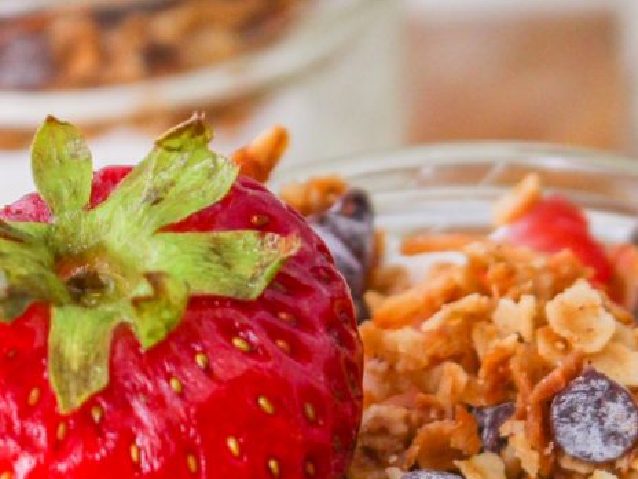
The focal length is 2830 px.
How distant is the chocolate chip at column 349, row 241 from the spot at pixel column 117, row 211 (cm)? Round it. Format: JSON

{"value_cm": 4}

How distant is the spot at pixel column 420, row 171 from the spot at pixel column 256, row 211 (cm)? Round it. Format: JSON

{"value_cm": 6}

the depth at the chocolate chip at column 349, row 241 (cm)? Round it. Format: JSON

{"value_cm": 25}

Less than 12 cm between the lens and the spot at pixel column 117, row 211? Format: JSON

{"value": false}

